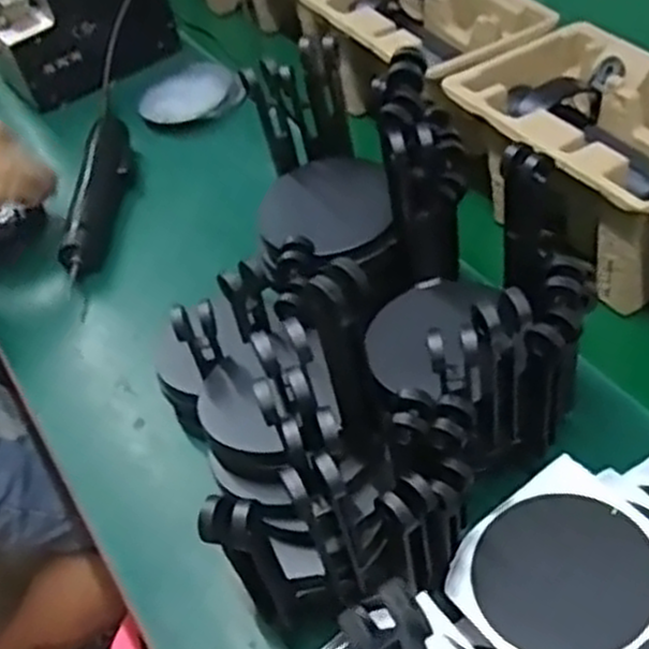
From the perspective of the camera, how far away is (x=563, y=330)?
0.433m

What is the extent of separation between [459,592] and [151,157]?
56.7 cm

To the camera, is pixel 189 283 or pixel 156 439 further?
pixel 189 283

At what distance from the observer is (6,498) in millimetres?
913

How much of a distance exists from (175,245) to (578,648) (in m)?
0.483

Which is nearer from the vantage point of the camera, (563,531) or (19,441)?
(563,531)

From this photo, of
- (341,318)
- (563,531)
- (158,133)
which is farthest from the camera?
(158,133)

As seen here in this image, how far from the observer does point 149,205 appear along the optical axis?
0.795 meters

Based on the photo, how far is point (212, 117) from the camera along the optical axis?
0.899m

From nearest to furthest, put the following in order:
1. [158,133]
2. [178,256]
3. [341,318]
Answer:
[341,318]
[178,256]
[158,133]

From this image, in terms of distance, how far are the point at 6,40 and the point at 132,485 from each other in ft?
1.830

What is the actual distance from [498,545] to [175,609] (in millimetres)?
206

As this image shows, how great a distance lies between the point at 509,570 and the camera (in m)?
0.437

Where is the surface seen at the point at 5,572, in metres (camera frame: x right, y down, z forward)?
(-0.553, 0.432, 1.444)

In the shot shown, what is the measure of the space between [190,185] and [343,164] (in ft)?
0.725

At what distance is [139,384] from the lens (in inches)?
25.28

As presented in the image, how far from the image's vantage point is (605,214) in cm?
59.1

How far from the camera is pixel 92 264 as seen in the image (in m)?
0.751

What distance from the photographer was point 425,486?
0.396m

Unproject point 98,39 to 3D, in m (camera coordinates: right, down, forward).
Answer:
(-0.239, -0.299, 0.949)

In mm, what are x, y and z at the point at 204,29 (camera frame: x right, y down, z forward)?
(-158, -387, 1183)

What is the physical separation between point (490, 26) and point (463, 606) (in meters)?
0.522

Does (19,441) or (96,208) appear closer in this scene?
(96,208)
